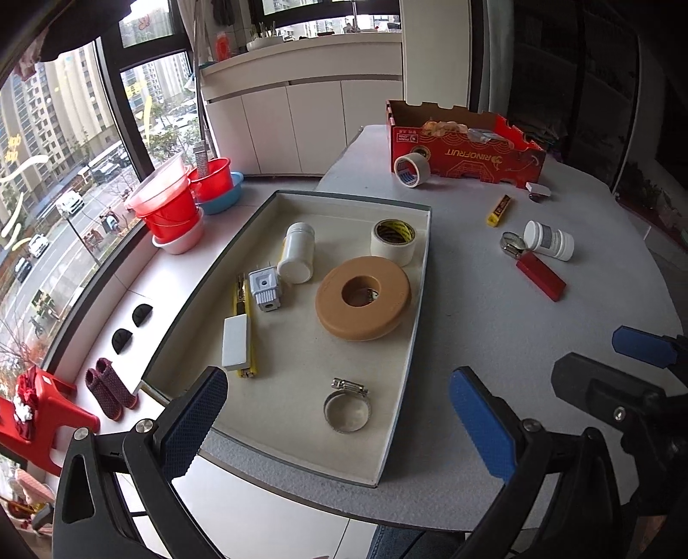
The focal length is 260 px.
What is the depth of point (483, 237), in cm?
30.1
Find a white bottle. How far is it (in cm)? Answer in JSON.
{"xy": [297, 253], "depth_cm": 24.6}
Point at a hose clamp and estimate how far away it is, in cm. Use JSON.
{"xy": [347, 406], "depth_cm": 18.9}
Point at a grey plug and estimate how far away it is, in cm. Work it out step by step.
Position in the image: (265, 289)
Opposite edges: (251, 292), (281, 286)
Size in pixels = √((281 - 251)² + (292 - 286)²) = 31 px
Actual size ≈ 3.0 cm
Depth = focal length · actual size / size in pixels = 260 · 3.0 / 31 = 25.2 cm
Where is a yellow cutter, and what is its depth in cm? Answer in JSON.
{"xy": [251, 360], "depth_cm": 20.7}
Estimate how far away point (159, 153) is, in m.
1.13
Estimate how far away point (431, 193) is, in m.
0.37
